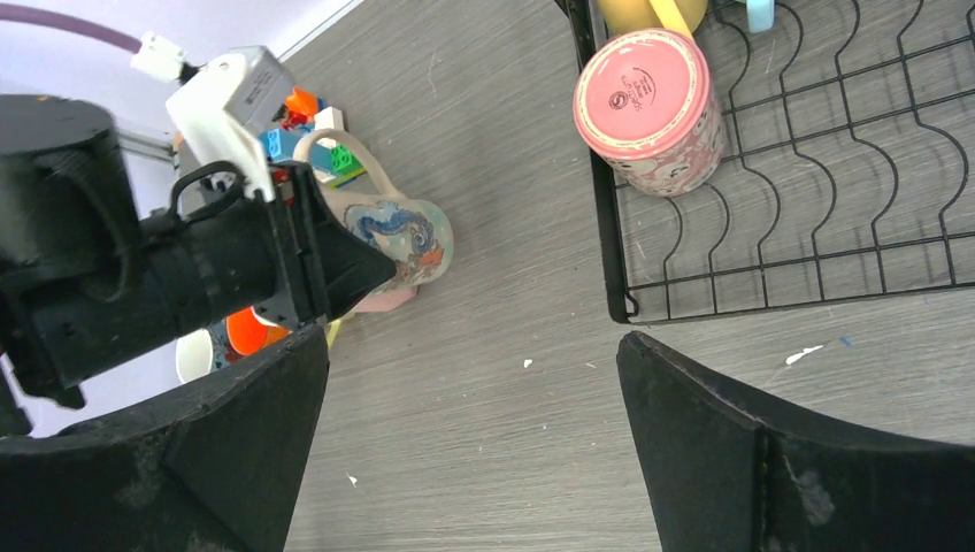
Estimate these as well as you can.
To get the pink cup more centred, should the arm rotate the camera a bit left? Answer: no
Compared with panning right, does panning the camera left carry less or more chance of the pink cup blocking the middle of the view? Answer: less
